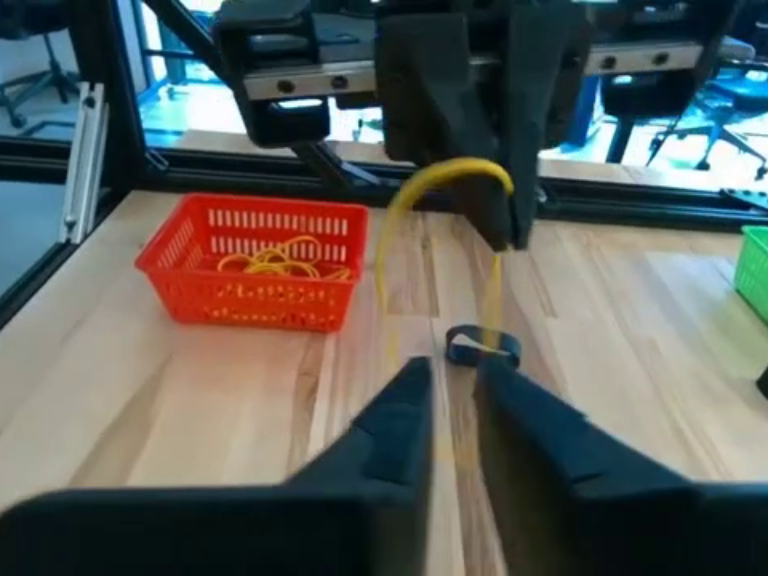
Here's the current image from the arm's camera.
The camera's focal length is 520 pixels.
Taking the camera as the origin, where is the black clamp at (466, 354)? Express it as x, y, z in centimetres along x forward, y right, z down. (37.5, 4.1, 4.7)
